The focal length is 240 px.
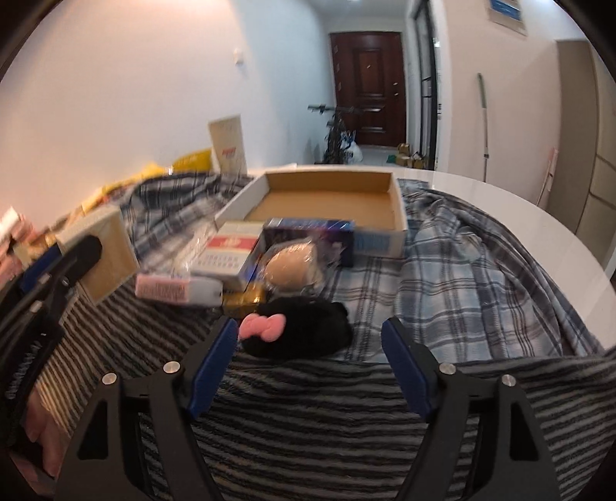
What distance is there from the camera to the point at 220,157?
0.51 m

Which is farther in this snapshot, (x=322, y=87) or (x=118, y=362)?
(x=322, y=87)

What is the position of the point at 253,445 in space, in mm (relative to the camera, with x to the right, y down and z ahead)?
(-31, 111, 104)

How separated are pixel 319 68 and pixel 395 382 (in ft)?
11.51

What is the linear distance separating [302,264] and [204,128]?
1.09 meters

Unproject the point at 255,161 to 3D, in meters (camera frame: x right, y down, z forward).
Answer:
(-0.343, -0.632, 1.451)

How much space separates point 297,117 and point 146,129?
67.60 inches

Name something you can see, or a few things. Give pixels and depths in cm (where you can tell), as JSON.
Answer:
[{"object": "striped cloth", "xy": [308, 424], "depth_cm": 11.4}, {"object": "pink bow", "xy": [273, 328], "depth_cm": 14.0}, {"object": "pink packet", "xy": [169, 287], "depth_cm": 16.6}, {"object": "purple box", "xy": [307, 232], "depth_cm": 24.3}, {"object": "white round table", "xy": [539, 216]}, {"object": "red-and-white box", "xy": [227, 254], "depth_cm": 22.5}]

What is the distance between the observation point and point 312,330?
14.6 centimetres

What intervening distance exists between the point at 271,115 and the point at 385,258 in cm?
171.3

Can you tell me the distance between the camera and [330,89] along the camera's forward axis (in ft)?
10.00

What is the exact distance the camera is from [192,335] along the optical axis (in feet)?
0.53

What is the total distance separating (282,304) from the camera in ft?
0.51

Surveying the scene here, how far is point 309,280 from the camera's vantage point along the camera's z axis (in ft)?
0.69

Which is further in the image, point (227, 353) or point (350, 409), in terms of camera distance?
point (350, 409)

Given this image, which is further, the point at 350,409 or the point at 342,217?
the point at 342,217

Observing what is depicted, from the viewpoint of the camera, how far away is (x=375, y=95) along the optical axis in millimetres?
3166

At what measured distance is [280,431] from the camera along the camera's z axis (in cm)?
11.2
